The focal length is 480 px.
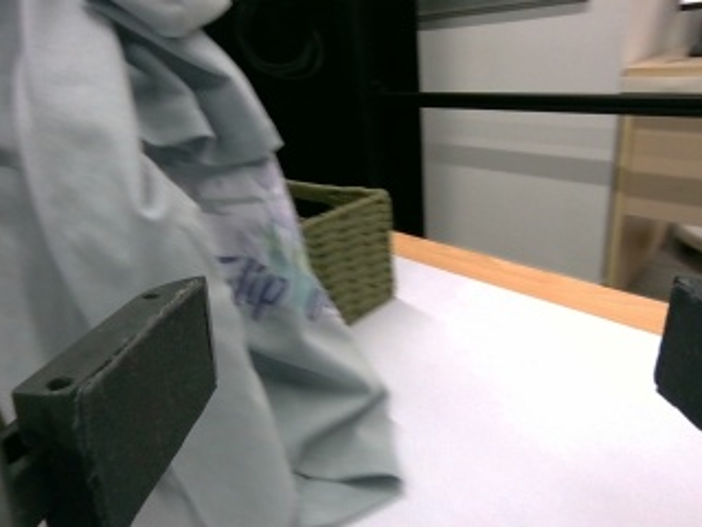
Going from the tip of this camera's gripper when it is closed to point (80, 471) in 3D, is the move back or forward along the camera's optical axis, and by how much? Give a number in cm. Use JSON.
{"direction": "back", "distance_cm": 5.1}

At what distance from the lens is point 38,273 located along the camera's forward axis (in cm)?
27.4

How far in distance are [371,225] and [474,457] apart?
235mm

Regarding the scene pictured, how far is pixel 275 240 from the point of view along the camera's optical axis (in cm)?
32.4

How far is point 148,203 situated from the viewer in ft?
0.788

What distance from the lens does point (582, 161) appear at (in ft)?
4.563

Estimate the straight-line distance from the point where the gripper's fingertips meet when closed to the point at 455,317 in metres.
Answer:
0.362

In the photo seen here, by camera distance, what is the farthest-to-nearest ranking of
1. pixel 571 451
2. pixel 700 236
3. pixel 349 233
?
pixel 700 236, pixel 349 233, pixel 571 451

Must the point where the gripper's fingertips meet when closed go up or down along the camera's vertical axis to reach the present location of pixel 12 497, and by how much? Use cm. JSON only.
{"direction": "down", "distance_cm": 1.6}

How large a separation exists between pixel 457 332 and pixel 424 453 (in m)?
0.145

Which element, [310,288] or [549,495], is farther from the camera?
[310,288]

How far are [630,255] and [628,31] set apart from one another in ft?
2.312

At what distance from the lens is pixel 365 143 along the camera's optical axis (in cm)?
157.3

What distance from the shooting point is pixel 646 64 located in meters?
1.220

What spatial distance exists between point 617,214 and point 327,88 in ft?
3.320

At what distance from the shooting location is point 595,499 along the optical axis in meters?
0.265

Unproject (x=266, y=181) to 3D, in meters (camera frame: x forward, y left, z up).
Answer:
(0.326, 0.056, 0.055)

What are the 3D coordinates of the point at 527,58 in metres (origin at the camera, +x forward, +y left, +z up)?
(1.399, -0.537, 0.623)

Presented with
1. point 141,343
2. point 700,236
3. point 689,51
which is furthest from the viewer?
point 700,236

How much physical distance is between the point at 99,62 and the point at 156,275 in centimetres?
11.2

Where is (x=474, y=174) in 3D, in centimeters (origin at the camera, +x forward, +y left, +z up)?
(167.1, -44.5, 31.7)

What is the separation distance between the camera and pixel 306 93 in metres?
1.587

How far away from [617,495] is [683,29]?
1.738 metres

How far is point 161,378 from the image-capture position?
0.078 metres

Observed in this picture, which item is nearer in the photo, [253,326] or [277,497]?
[277,497]

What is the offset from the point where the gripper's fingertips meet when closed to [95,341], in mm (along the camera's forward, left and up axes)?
(-40, 55, -5)

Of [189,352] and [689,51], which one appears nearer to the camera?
[189,352]
